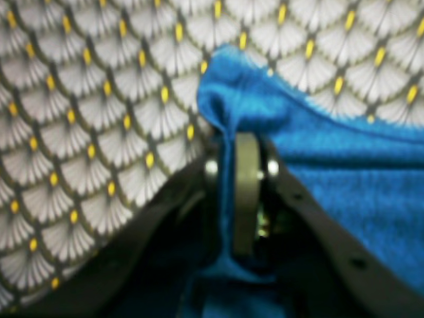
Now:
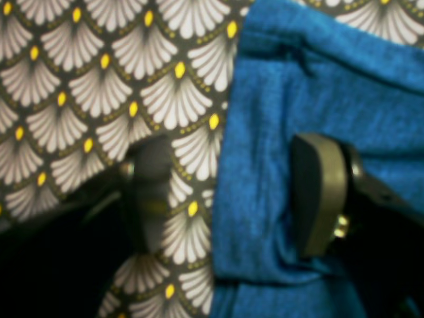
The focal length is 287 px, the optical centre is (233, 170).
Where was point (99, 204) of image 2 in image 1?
on the gripper
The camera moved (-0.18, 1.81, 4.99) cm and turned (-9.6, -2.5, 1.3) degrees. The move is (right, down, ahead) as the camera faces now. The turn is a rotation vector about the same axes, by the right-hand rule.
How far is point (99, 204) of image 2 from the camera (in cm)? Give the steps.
Same point in image 1: it moves with the camera, so can't triangulate
Estimated depth ≈ 7.7 cm
